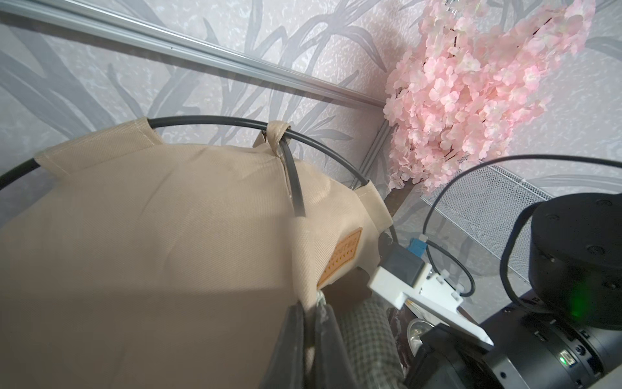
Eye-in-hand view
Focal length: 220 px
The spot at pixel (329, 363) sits 6.3 cm from the camera.
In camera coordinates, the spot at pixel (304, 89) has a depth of 51.5 cm.
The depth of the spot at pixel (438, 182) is 59.4 cm.
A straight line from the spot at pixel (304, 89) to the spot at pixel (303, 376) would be 52.9 cm long.
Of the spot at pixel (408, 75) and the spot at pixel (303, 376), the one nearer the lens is the spot at pixel (303, 376).
